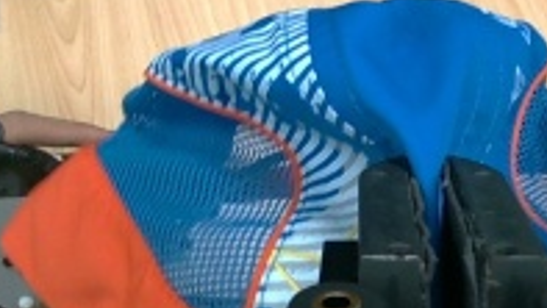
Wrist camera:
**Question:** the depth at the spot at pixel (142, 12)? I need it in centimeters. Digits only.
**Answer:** 46.2

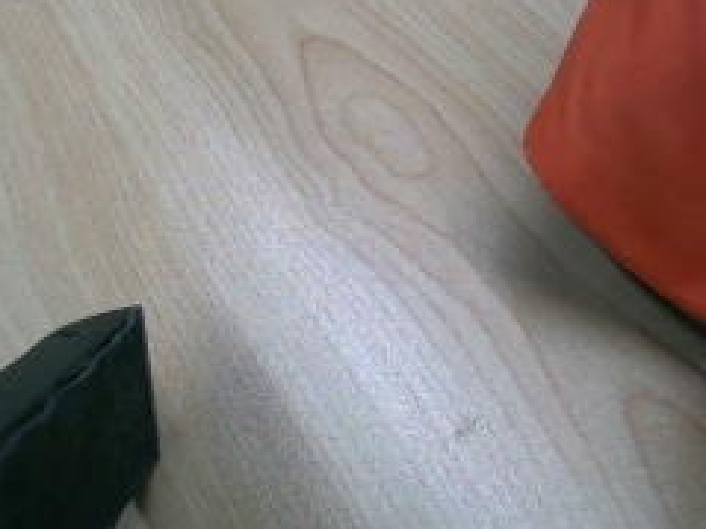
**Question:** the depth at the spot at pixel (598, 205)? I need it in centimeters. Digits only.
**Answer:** 9.1

